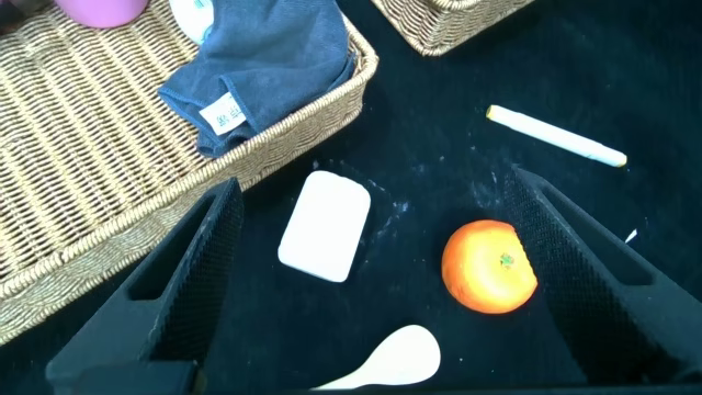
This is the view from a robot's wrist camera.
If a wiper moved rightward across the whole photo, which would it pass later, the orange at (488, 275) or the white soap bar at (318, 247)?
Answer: The orange.
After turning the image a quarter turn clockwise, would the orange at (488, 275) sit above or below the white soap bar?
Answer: Below.
